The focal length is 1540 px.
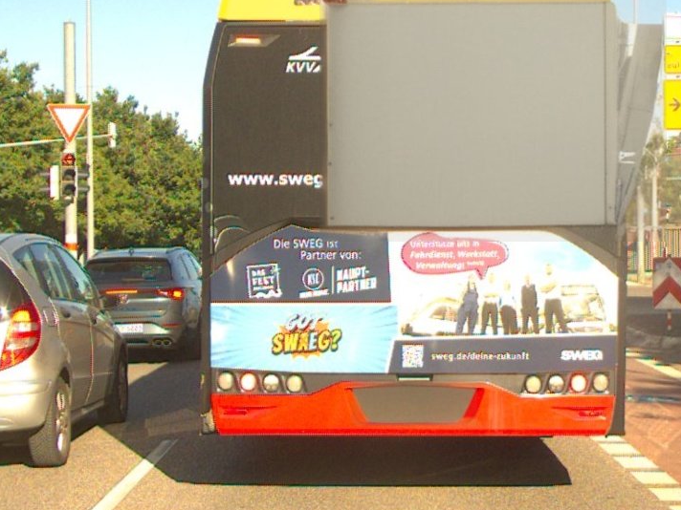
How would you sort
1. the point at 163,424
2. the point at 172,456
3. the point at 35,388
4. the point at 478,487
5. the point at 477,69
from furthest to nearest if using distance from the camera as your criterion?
the point at 163,424, the point at 172,456, the point at 35,388, the point at 478,487, the point at 477,69

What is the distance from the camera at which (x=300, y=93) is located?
9.05m

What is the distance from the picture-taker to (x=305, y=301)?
9.08 metres

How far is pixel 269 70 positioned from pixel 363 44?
574 millimetres

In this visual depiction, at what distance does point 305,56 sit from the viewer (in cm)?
903

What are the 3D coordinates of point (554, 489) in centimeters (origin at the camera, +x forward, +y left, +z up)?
(962, -134, -140)

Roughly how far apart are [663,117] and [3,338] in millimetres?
22065

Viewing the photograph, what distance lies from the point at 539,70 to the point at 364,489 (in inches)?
106

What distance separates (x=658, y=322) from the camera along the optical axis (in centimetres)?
2546

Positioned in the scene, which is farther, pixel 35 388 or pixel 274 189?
pixel 35 388

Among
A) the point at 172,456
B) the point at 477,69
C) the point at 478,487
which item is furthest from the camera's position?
the point at 172,456

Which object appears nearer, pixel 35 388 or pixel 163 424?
pixel 35 388

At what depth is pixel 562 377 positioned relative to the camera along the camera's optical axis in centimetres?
910

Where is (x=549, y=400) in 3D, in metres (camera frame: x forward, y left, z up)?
(9.10, -1.24, -0.82)

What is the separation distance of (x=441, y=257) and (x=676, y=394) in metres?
6.88

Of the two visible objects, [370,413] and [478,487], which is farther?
[478,487]

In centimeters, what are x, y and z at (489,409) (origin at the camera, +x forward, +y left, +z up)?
(904, -88, -87)

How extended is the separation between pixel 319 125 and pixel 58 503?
2661mm

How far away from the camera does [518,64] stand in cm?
903

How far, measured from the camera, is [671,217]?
215 feet

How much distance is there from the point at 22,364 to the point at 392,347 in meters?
2.83

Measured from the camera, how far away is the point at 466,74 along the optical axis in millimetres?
8852

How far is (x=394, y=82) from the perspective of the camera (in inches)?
353
